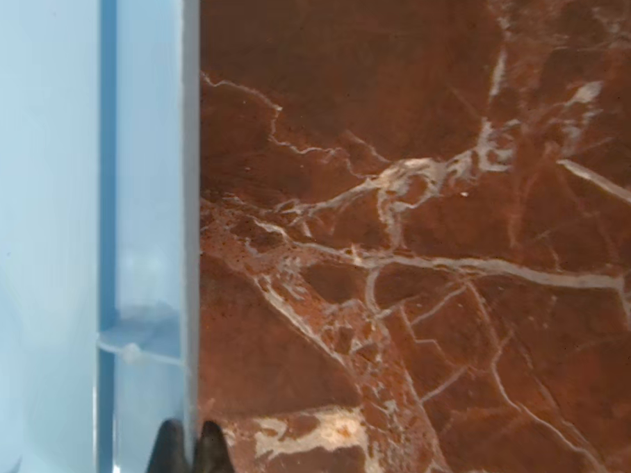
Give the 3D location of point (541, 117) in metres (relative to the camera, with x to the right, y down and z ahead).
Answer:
(0.100, -0.054, 0.252)

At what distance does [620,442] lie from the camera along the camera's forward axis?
27.7cm

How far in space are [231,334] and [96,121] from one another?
0.465 ft

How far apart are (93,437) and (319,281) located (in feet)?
0.44

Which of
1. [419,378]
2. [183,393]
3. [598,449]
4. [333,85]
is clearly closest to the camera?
[183,393]

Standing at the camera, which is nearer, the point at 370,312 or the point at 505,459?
the point at 370,312

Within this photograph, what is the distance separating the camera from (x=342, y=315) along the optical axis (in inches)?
9.18

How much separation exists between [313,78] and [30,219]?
150mm

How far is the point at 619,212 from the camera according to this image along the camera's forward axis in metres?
0.27

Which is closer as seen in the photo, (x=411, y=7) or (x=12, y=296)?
(x=12, y=296)

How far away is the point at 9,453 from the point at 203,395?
10.8cm

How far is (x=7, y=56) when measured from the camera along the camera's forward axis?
9.7cm

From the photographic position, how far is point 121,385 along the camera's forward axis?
9.9 centimetres

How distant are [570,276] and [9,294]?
0.24 metres

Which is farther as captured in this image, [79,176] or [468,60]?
[468,60]

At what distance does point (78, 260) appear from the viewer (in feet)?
0.33

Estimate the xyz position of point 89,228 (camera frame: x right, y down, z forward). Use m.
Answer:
(-0.051, -0.001, 0.099)

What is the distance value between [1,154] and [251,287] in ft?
0.44

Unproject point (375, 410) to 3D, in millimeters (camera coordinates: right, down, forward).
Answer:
(23, 73, 241)

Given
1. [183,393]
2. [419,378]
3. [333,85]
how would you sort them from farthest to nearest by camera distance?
1. [419,378]
2. [333,85]
3. [183,393]

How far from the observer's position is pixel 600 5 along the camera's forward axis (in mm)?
256

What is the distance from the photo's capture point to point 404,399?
245 millimetres

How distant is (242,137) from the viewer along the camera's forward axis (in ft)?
0.69
